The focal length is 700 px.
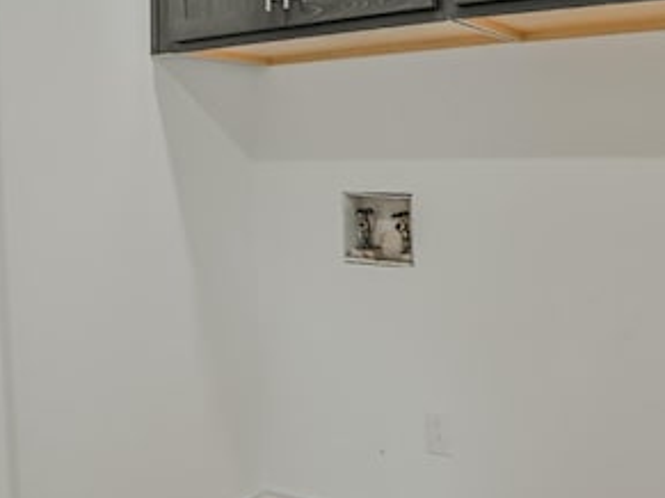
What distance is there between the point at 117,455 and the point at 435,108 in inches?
50.7

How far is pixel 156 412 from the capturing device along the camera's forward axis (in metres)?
2.20

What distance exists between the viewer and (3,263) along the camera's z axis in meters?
1.80

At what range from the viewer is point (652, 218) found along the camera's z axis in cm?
165

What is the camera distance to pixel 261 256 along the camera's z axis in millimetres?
2459

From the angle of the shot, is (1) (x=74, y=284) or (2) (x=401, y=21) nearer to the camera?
(2) (x=401, y=21)

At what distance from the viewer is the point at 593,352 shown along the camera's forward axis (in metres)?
1.79

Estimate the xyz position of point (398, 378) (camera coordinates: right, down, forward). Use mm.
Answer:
(213, 384, 2175)

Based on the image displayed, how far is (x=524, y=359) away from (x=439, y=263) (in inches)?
14.2

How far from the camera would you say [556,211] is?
1.80 meters

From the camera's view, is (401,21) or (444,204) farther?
(444,204)

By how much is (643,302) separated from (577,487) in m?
0.54

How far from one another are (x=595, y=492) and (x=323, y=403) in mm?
899

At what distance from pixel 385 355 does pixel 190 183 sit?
31.0 inches

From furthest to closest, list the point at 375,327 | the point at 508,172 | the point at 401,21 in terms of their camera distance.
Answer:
the point at 375,327
the point at 508,172
the point at 401,21

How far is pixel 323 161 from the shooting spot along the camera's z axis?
2246 mm

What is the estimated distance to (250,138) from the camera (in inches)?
94.1

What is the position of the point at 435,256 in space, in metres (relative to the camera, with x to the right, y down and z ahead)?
(0.31, 0.02, 2.04)

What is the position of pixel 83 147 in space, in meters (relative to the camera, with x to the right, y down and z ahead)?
(-0.63, -0.27, 1.95)

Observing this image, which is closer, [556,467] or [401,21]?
[401,21]

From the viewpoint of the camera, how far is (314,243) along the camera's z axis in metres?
2.31

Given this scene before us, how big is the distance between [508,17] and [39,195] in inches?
47.7

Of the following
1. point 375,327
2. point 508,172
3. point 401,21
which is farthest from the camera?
point 375,327
